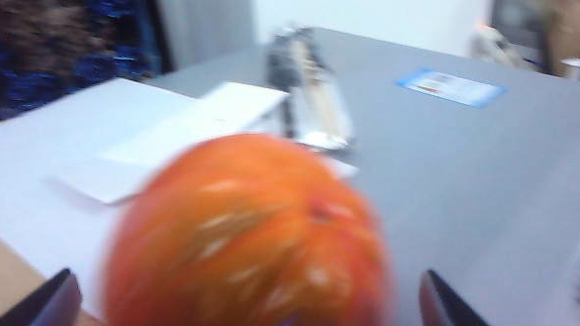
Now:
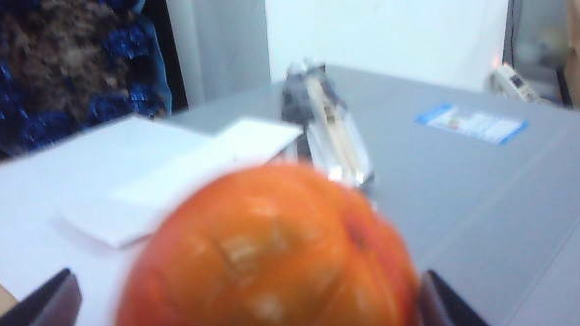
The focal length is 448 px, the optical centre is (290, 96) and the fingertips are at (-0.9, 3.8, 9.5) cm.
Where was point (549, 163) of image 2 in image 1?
[523, 126]
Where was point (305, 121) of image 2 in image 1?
[291, 83]
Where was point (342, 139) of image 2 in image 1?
[327, 102]
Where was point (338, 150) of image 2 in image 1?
[322, 112]
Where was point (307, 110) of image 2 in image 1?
[292, 73]
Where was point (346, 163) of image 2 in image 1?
[330, 125]
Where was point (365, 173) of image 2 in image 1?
[348, 135]
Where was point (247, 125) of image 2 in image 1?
[233, 88]
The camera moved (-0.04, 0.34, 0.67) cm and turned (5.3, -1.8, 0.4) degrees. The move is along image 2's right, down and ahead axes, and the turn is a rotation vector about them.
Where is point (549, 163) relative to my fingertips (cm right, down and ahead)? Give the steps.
Match in image 1: (523, 126)
Lens distortion: small
With the camera's turn undone = (523, 126) rotated by (-5.3, 1.8, -0.4) degrees = (544, 167)
Parallax in x = 544 − 549 = -5 px, too small to triangulate
Depth by eye ≈ 26.6 cm
Right of the camera = (x − centre x) × depth / focal length = (549 − 290) × 26.6 / 448 = 15.4 cm
Down from the camera = (y − centre y) × depth / focal length = (163 − 96) × 26.6 / 448 = 4.0 cm
From the fingertips = (right, down, depth) − fingertips = (15.4, 4.0, 26.6) − (-0.9, 3.8, 9.5) = (16.3, 0.2, 17.1) cm
Is that point where the fingertips would close? no
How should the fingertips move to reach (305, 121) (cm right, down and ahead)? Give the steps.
Match in image 1: (291, 83)
Lens distortion: small
With the camera's turn undone = (291, 83) rotated by (-5.3, 1.8, -0.4) degrees = (305, 124)
Parallax in y = 124 − 121 = 3 px, too small to triangulate
Depth by eye ≈ 32.2 cm
Right of the camera = (x − centre x) × depth / focal length = (305 − 290) × 32.2 / 448 = 1.1 cm
Down from the camera = (y − centre y) × depth / focal length = (121 − 96) × 32.2 / 448 = 1.8 cm
From the fingertips = (right, down, depth) − fingertips = (1.1, 1.8, 32.2) − (-0.9, 3.8, 9.5) = (2.0, -2.0, 22.7) cm
Is that point where the fingertips would close? no
